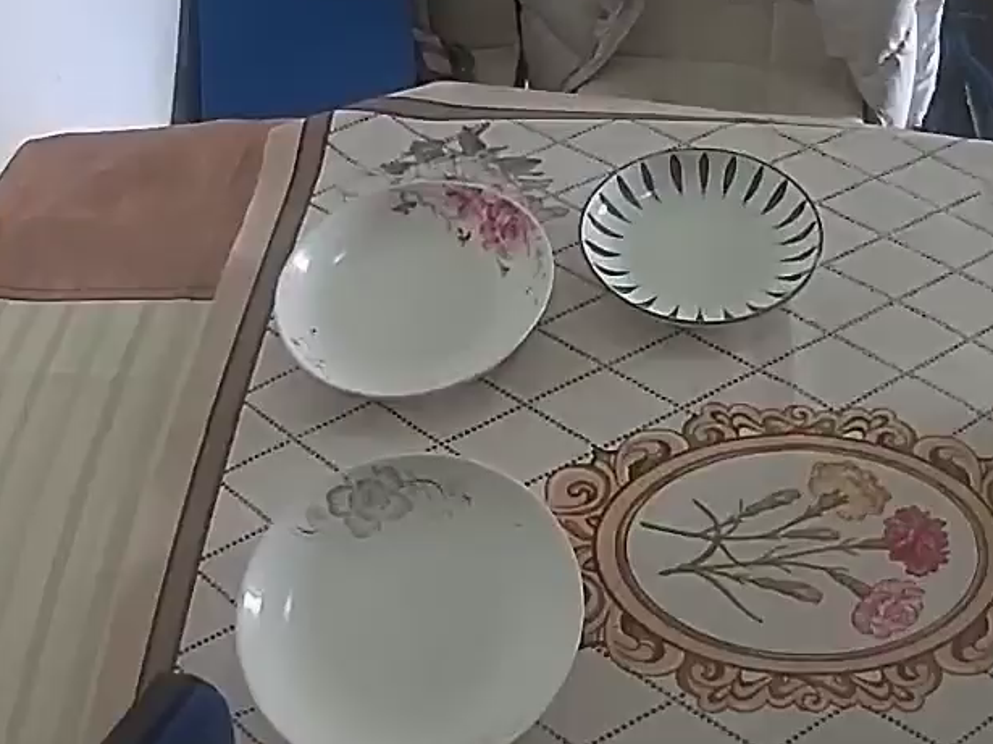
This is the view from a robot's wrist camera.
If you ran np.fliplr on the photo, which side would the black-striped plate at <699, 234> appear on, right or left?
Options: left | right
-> left
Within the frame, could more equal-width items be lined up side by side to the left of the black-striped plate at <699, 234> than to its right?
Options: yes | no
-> yes
